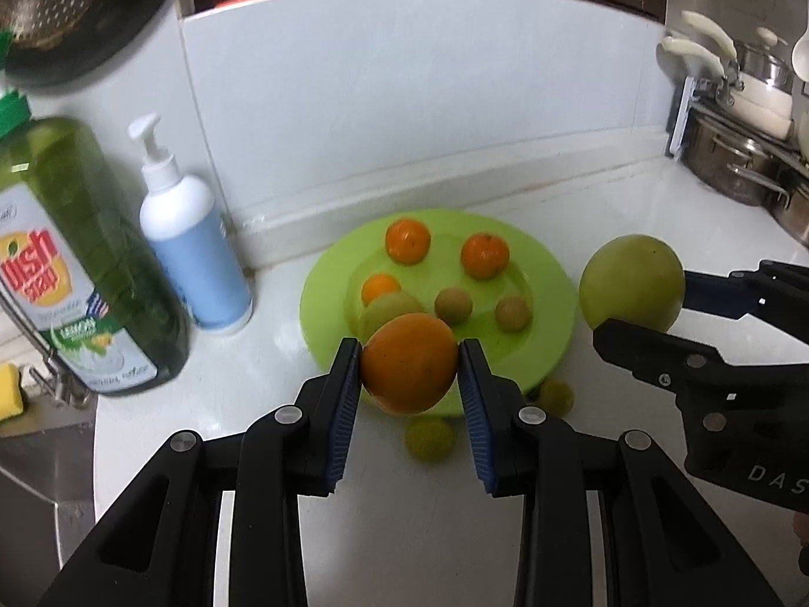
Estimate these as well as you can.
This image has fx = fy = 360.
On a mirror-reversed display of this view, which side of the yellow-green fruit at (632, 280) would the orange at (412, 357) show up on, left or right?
right
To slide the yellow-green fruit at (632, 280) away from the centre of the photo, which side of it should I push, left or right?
left
